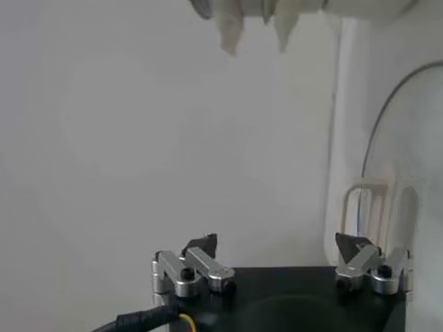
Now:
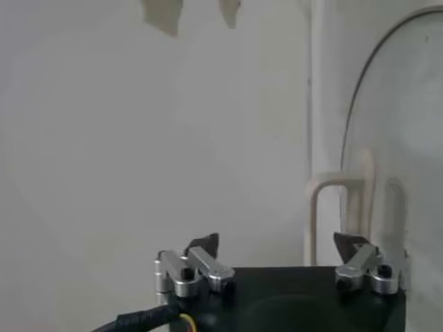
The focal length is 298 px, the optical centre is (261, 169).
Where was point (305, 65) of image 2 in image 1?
[330, 82]
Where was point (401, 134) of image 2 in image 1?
[418, 152]
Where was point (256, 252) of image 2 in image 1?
[273, 249]
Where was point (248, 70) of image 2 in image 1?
[279, 83]
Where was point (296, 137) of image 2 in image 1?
[318, 147]
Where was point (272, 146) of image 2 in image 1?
[296, 153]
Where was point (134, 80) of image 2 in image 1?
[176, 86]
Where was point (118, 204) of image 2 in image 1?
[152, 197]
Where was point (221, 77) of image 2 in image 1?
[254, 88]
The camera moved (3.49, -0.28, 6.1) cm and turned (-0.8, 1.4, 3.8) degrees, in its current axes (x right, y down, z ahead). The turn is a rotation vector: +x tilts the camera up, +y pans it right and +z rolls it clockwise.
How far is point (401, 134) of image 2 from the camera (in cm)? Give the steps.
Same point in image 1: (418, 152)
Lens distortion: small
Without the rotation = (418, 152) rotated by (0.8, -1.4, -3.8) degrees = (407, 138)
Disparity in x = 407 − 401 = 6 px, too small to triangulate
Depth ≈ 21.5 cm
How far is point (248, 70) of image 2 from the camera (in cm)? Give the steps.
Same point in image 1: (279, 83)
Lens distortion: small
Without the rotation = (279, 83) rotated by (0.8, -1.4, -3.8) degrees = (266, 78)
Disparity in x = 266 − 248 = 18 px
Pixels from centre = 266 − 261 = 5 px
Depth = (focal length × move right − pixels from centre × move ahead) / disparity = (298 × 3.49 − 5 × 6.1) / 18 = (1040.02 − 30.5) / 18 = 1009.52 / 18 = 56.1 cm
